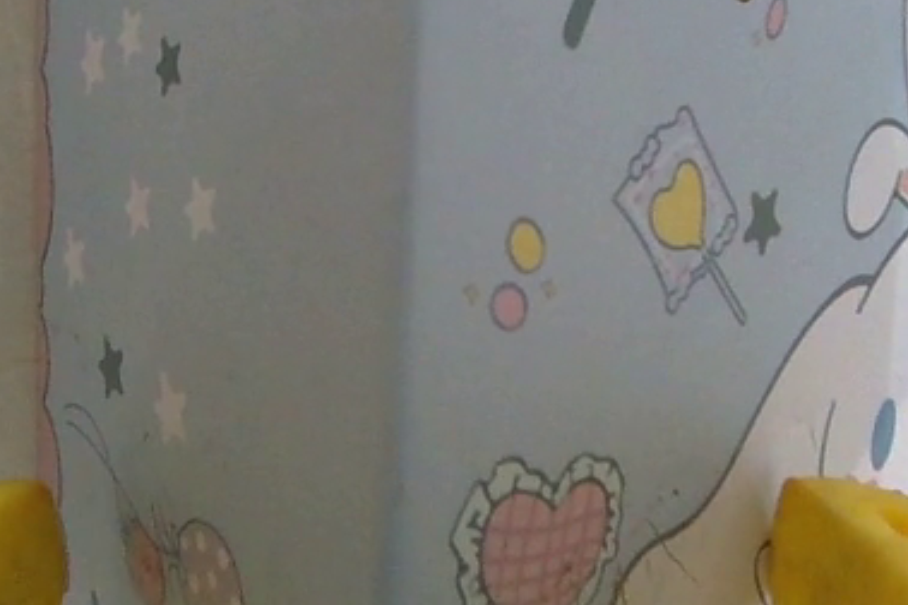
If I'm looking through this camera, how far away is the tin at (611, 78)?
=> 70 mm
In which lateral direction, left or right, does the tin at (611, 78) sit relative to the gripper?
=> Right
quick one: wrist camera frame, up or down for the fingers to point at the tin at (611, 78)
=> Up
